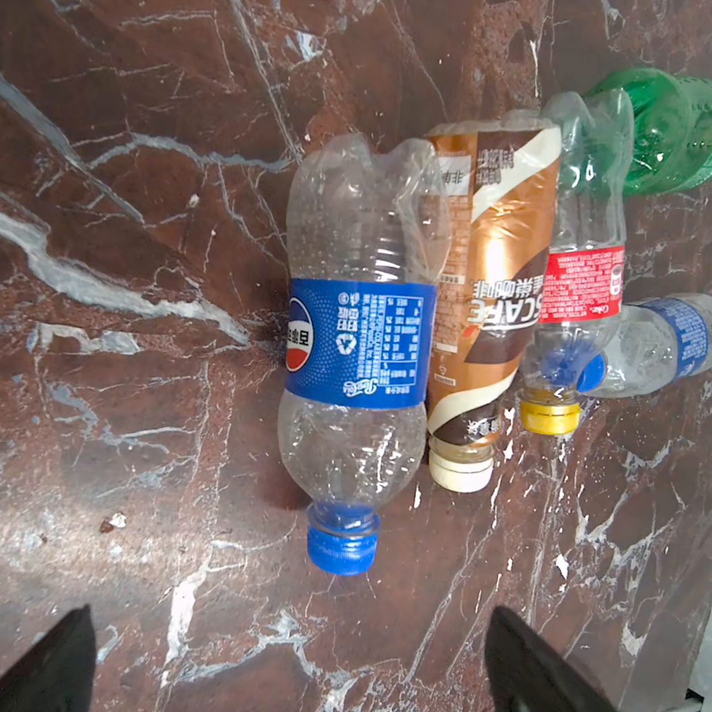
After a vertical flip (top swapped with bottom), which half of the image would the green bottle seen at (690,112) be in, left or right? right
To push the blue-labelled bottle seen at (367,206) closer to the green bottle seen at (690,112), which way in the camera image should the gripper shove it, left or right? right
